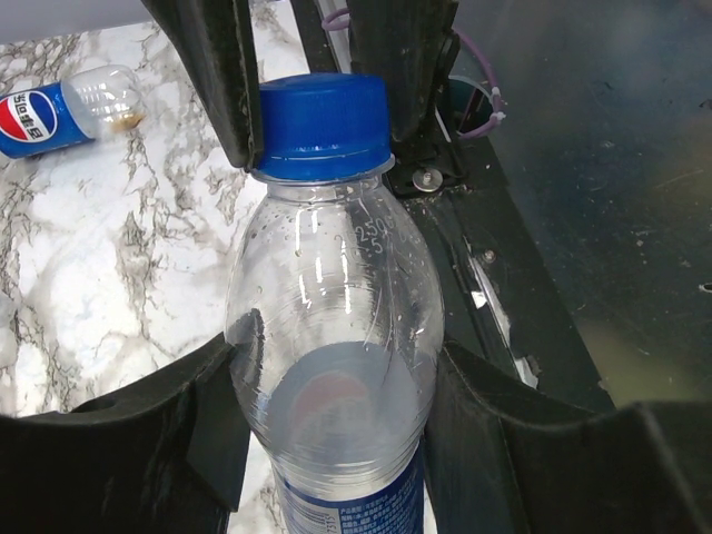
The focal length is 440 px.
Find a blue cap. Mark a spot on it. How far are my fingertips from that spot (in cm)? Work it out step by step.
Where the fingertips would meet: at (340, 327), depth ≈ 14.9 cm
Blue cap: at (325, 121), depth ≈ 8.2 cm
Forward = object depth - fingertip depth = 8.2 - 14.9 = -6.7 cm
Right of the fingertips ≈ 0.0 cm
Down from the fingertips ≈ -4.7 cm
Total distance = sqrt(forward^2 + right^2 + down^2) = sqrt((-6.7)^2 + 0.0^2 + (-4.7)^2) = 8.2 cm
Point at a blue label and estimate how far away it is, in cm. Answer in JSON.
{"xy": [38, 125], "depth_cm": 41.3}
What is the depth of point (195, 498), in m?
0.08
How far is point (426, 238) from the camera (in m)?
0.41
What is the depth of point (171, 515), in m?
0.07
